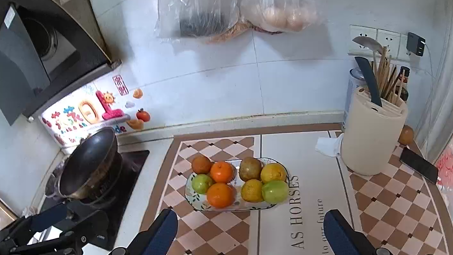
Prompt: If someone pokes the left side of the brownish round fruit near (202,165) from the camera's perspective, does it slide farther or closer with respect to the green fruit near (275,191)?
Response: Closer.

Prompt: If the brownish round fruit near (202,165) and the green fruit near (275,191) got mixed up and traded places, where would the green fruit near (275,191) sit relative to the brownish round fruit near (202,165) afterward, left or right?
Response: Left.

